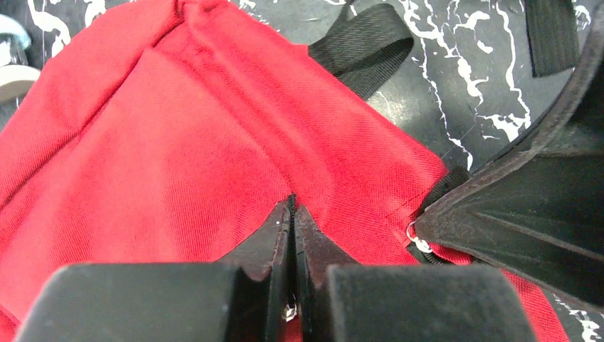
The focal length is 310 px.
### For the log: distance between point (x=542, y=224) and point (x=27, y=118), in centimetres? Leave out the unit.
29.3

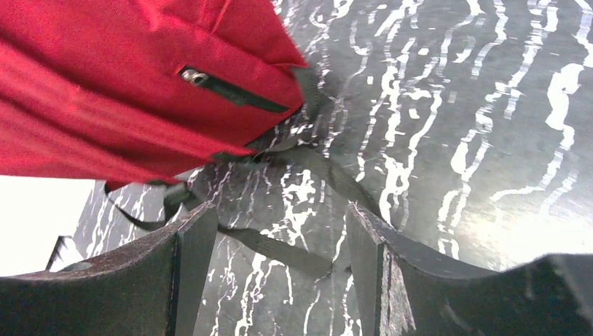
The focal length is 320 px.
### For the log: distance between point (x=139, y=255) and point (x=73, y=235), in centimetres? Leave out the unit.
81.5

